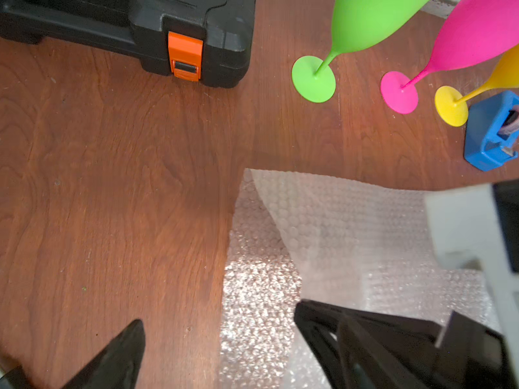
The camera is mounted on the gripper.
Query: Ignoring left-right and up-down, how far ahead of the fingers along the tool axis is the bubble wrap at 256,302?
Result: 11.6 cm
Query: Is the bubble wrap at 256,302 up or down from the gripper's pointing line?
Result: down
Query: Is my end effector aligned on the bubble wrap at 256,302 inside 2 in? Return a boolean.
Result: false
